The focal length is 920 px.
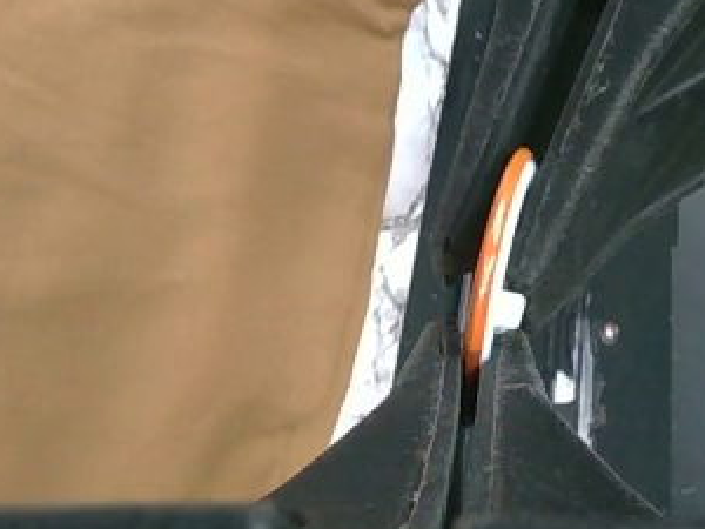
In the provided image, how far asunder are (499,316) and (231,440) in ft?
0.725

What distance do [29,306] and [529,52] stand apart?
0.228 metres

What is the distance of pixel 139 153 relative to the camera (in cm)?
35.8

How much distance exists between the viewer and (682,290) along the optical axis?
0.491 m

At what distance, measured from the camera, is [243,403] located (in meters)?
0.346

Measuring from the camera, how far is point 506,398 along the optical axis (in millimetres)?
108

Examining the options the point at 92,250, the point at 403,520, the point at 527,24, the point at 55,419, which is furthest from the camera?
the point at 92,250

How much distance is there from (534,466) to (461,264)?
65mm

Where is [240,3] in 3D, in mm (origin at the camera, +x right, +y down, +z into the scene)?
(-46, -111, 401)

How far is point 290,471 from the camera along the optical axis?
347mm

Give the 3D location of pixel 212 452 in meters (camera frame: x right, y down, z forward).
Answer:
(-0.047, 0.065, 0.334)

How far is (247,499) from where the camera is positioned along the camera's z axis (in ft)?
1.101

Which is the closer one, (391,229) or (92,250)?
(92,250)

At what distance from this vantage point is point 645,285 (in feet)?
1.563

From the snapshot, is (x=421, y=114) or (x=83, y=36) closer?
(x=83, y=36)

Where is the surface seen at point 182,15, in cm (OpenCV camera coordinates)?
(-6.8, -10.1, 38.5)

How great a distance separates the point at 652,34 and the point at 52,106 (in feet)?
0.871

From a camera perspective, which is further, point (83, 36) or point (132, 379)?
point (83, 36)

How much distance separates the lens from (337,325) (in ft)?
1.233

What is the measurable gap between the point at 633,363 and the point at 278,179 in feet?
0.665

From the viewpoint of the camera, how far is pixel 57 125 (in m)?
0.345

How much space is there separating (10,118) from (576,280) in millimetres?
253

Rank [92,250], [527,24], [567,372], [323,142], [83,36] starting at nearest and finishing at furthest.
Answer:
[527,24] → [92,250] → [83,36] → [323,142] → [567,372]
